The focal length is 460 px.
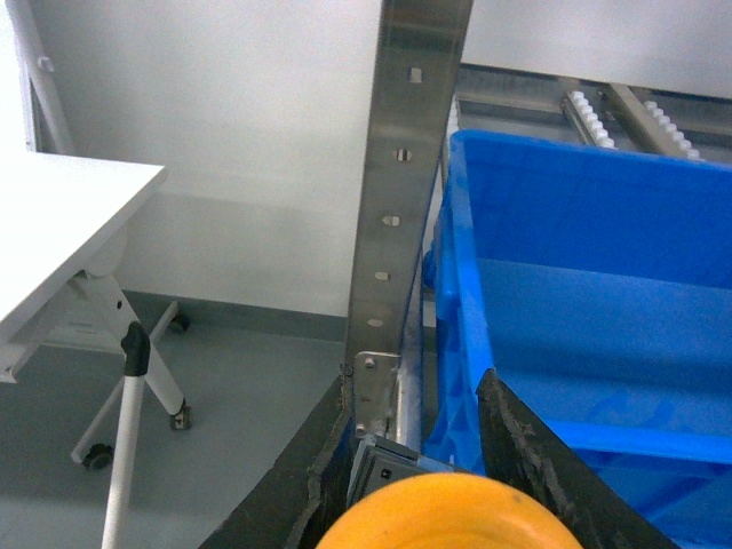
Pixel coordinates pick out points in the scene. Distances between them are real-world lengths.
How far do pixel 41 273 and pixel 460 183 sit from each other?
0.493 m

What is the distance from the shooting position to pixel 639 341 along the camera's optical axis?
0.489 metres

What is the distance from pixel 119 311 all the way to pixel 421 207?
70.4cm

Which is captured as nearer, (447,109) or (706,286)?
(447,109)

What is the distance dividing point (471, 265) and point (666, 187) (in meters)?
0.303

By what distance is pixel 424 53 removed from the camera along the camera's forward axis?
24.1 cm

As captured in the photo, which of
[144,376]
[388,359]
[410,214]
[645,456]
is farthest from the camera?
[144,376]

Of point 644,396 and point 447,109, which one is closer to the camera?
point 447,109

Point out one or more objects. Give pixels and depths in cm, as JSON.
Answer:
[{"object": "yellow button", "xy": [439, 515], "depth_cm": 6.2}]

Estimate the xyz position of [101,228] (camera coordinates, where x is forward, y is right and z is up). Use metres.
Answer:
(0.626, -0.372, 0.083)

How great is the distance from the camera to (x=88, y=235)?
1.997ft

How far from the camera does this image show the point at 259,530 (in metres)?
0.060

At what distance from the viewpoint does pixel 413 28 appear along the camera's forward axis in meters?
0.233

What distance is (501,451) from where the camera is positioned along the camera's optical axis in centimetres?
8.3

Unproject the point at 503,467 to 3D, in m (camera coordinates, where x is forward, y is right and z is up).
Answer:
(0.082, 0.023, -0.032)

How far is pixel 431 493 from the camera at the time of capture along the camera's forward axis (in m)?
0.065

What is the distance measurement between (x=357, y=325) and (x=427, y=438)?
0.363ft

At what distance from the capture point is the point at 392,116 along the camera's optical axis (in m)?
0.264
